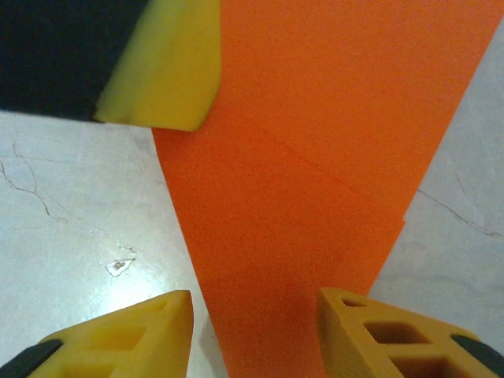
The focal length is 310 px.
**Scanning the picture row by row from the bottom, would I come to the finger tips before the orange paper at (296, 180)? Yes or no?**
Yes.

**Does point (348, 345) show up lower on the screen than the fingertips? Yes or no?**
Yes.

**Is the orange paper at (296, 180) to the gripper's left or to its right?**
Right.

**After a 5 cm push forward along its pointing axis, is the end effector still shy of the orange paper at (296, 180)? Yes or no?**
No.

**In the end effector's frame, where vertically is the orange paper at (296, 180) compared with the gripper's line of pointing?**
2.7 cm up.

